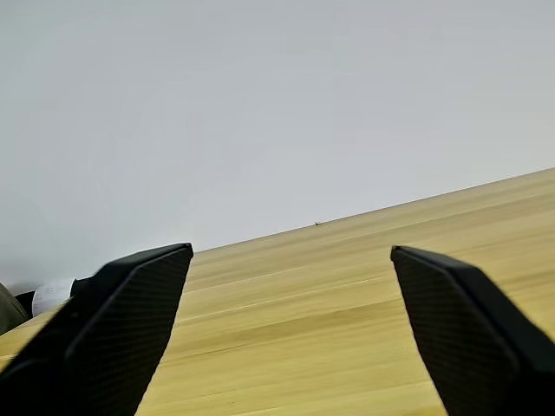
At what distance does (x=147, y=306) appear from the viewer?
71 mm

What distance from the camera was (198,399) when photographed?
25.2 centimetres

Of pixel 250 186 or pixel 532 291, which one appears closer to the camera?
pixel 532 291

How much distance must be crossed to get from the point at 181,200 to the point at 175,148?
0.16 meters

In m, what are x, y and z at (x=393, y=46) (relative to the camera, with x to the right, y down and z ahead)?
(0.306, -0.488, 0.721)

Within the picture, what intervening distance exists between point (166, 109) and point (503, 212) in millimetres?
884

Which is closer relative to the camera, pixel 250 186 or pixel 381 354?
pixel 381 354

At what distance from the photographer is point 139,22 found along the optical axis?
2.322ft

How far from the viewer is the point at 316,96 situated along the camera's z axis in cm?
75.8

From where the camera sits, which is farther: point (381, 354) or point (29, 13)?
point (29, 13)

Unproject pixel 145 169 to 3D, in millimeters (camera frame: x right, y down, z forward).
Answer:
(-425, -171, 819)

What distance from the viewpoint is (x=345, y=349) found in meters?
0.27

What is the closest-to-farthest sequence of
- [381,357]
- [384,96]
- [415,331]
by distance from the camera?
[415,331] < [381,357] < [384,96]

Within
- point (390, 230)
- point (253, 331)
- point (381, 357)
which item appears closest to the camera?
point (381, 357)

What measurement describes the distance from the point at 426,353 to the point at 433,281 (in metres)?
0.02

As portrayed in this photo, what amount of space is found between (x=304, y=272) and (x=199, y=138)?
1.793 feet

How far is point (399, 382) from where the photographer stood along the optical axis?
0.719ft

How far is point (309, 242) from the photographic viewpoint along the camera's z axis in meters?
0.67

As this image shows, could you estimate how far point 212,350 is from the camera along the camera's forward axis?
1.064 feet

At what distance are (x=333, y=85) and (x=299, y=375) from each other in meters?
0.75

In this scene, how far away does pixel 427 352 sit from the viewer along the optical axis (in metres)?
0.08

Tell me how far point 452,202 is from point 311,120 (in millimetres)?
451

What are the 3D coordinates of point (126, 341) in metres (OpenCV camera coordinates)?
(-0.037, 0.028, 0.062)
